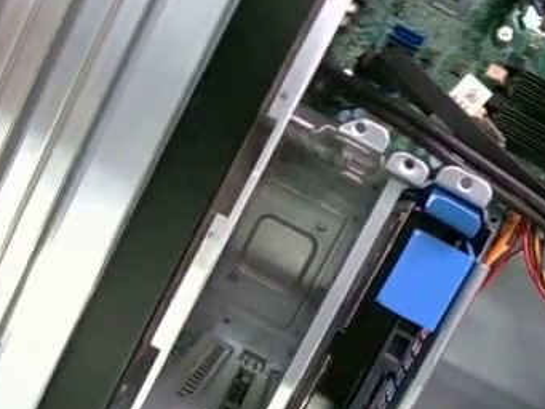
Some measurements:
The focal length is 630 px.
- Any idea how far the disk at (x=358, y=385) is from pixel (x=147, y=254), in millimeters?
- Straight line: 78 mm.
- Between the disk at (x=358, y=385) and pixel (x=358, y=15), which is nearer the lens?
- Going with the disk at (x=358, y=385).
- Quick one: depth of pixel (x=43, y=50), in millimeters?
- The camera is 368 mm from pixel (x=43, y=50).
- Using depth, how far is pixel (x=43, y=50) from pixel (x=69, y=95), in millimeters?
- 29 mm or so.
